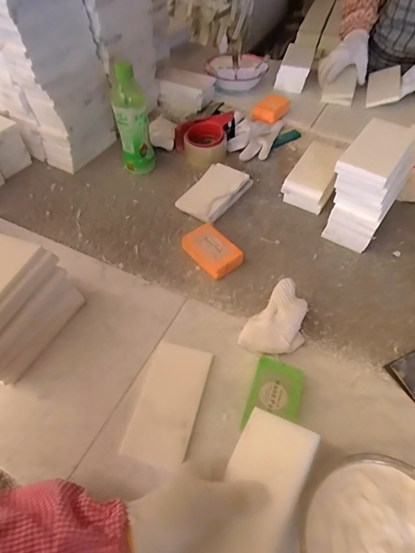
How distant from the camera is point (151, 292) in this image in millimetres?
563

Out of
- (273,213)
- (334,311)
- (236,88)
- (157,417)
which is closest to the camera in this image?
(157,417)

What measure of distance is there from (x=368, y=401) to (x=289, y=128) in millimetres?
671

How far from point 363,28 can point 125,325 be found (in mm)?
1040

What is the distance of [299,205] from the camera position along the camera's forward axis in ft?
2.272

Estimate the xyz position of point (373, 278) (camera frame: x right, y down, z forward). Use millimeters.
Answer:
(277, 3, 590)

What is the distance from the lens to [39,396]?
0.460 m

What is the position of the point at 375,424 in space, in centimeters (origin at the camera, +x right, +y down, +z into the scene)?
(20.5, 18.0, 43.0)

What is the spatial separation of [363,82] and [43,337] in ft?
3.327

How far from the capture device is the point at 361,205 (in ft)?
1.824

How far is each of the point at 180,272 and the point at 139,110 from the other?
324mm

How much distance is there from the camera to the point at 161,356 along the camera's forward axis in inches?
19.05

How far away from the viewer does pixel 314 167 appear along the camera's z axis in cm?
67.2

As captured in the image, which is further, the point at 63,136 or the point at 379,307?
the point at 63,136

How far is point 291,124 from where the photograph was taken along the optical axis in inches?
34.24

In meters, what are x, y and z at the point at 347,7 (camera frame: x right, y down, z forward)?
(0.413, -0.792, 1.038)

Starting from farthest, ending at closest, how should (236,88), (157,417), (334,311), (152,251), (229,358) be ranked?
(236,88)
(152,251)
(334,311)
(229,358)
(157,417)

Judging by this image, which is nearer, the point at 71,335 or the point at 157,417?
the point at 157,417

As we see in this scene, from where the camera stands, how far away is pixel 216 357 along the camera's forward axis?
484 millimetres

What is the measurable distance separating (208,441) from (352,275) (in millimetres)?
356

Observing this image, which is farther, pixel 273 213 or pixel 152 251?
pixel 273 213

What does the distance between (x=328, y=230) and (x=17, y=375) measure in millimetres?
546

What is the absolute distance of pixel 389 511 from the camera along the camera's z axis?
1.123ft
